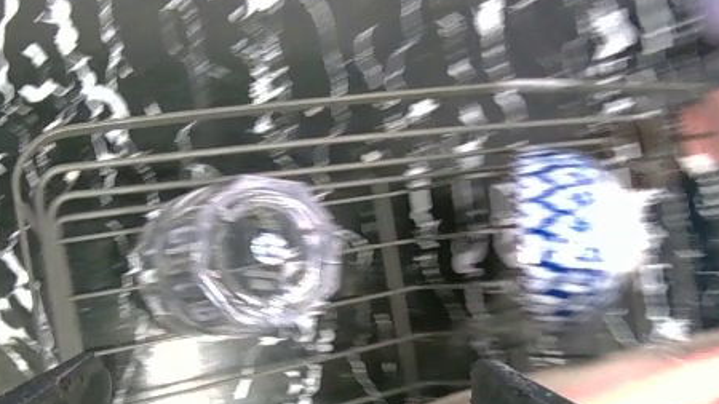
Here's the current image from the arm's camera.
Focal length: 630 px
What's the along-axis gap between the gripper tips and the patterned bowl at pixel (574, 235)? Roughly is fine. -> 0.15 meters
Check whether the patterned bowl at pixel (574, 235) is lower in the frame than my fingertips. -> nope
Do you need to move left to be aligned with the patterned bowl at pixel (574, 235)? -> nope
